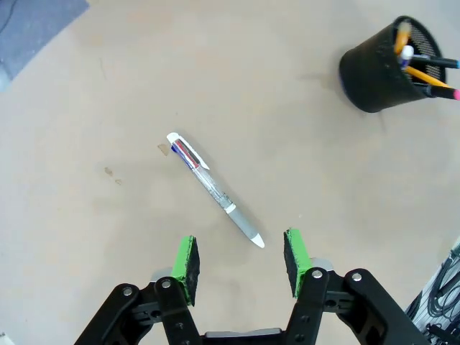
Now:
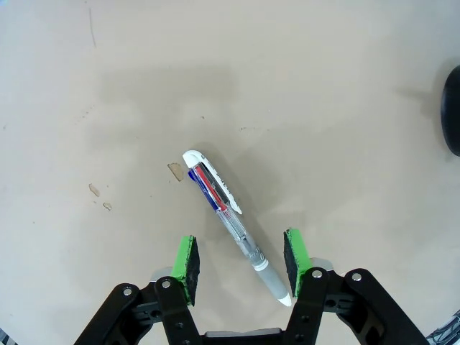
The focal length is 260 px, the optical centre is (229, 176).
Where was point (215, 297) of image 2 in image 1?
[203, 249]
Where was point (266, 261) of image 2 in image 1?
[234, 206]
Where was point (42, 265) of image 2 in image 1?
[62, 248]
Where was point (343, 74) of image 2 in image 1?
[258, 74]
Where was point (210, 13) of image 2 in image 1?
[174, 53]
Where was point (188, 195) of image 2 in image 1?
[173, 164]
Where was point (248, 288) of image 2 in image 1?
[227, 236]
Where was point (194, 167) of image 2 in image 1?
[174, 142]
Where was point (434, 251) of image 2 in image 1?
[380, 192]
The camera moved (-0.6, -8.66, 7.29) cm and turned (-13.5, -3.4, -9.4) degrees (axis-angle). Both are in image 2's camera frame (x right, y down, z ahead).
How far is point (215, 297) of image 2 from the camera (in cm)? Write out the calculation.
Match in image 1: (203, 249)
Lens distortion: too large to triangulate
Depth ≈ 18.9 cm
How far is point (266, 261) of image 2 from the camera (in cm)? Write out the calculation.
Match in image 1: (234, 206)
Lens distortion: too large to triangulate
Depth ≈ 17.2 cm
